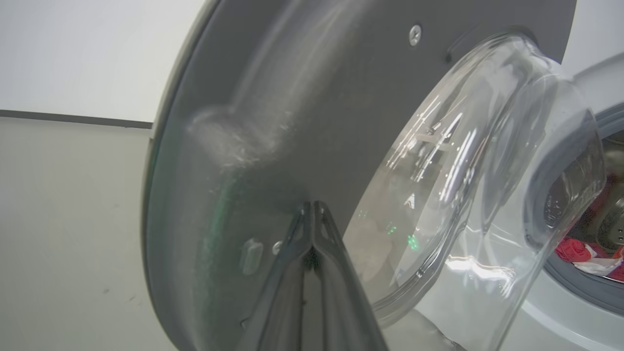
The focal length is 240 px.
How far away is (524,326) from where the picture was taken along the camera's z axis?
0.448 meters

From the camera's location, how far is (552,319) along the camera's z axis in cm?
41.1

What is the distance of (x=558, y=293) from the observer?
1.336 feet

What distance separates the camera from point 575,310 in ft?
1.299

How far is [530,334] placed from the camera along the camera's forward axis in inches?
17.50

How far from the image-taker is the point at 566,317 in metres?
0.405
